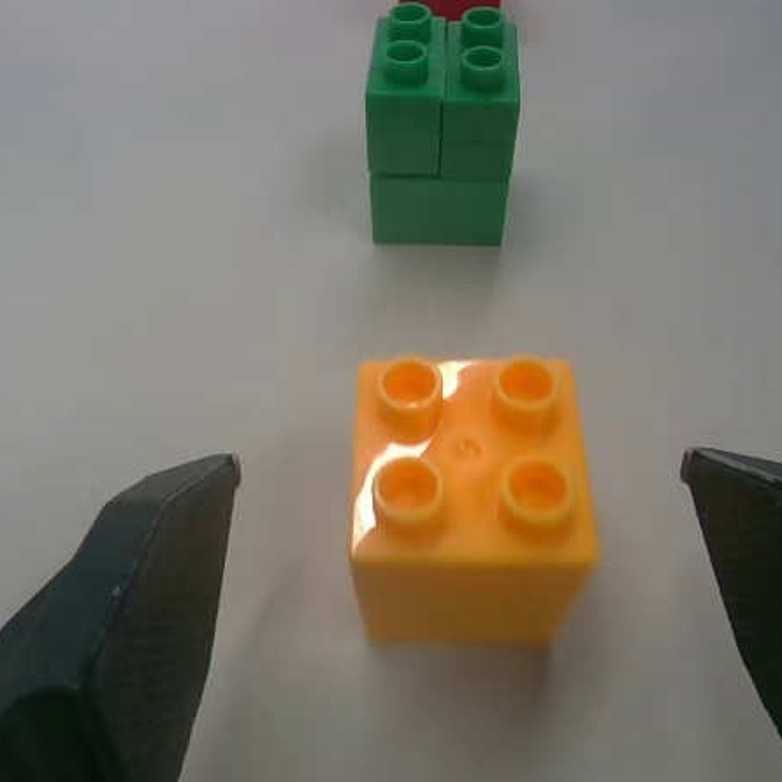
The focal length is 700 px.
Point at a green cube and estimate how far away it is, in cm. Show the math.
Position in the image: (405, 92)
Edges: (366, 88), (443, 88)
Apparent span = 443 - 366 = 77 px
True span ≈ 1.6 cm
Distance = focal length · true span / apparent span = 700 · 1.6 / 77 = 14.5 cm
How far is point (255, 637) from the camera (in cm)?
11.3
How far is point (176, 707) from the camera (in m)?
0.072
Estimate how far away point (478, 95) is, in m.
0.140
